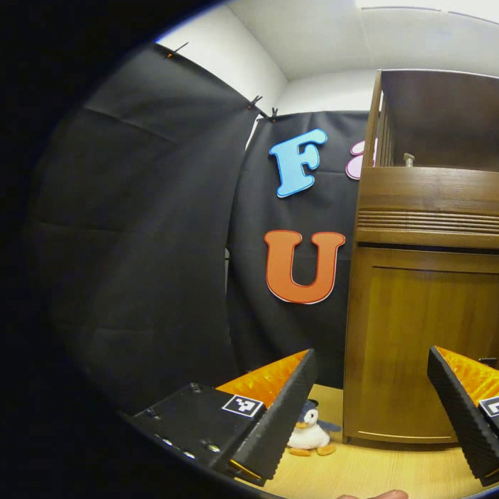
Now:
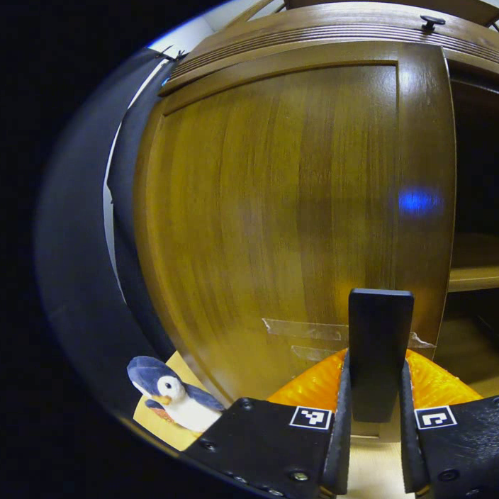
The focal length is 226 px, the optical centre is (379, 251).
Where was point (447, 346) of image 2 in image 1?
hidden
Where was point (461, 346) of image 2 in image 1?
out of view
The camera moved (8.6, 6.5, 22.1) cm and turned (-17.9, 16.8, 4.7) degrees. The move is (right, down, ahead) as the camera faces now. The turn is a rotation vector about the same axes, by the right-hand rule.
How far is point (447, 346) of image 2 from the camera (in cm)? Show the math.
In image 1: hidden, so can't triangulate
Depth by eye ~ 44.1 cm
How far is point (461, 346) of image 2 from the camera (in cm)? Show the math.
In image 1: out of view, so can't triangulate
Depth by eye ~ 43.8 cm
